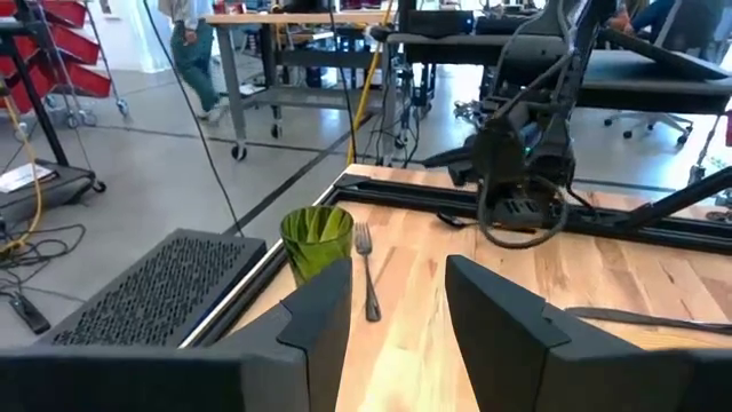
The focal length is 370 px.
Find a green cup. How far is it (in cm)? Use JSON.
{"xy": [316, 228], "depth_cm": 49.2}
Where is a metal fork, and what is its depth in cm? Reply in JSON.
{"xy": [364, 246], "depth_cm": 60.1}
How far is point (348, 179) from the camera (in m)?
0.798
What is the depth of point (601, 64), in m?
0.901
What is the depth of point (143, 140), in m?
3.352
